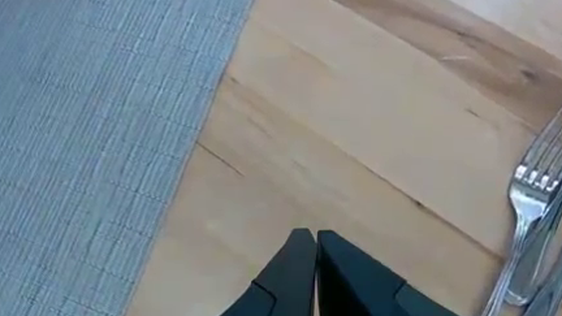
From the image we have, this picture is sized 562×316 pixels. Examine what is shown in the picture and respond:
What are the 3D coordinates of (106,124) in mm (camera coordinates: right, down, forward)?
(-127, -24, 310)

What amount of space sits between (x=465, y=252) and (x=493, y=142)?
76mm

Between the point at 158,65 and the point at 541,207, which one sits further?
the point at 158,65

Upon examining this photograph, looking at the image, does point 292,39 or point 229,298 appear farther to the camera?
point 292,39

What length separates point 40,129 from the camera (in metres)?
0.31

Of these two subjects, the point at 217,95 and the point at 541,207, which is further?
the point at 217,95

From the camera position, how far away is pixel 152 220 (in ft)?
0.93

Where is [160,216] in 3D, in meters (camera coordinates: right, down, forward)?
(-0.081, 0.039, 0.283)

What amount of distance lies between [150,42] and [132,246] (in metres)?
0.15

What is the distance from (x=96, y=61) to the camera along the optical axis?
1.075ft

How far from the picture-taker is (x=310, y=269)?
80 millimetres

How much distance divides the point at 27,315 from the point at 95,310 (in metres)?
0.05

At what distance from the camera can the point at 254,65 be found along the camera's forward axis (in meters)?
0.31

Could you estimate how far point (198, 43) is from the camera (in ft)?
1.06

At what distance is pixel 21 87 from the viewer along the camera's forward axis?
32.8 centimetres

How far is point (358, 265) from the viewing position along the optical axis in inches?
3.21

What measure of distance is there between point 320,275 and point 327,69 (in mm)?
234

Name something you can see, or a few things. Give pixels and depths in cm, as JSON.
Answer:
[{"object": "fork", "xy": [535, 202], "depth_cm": 25.8}]
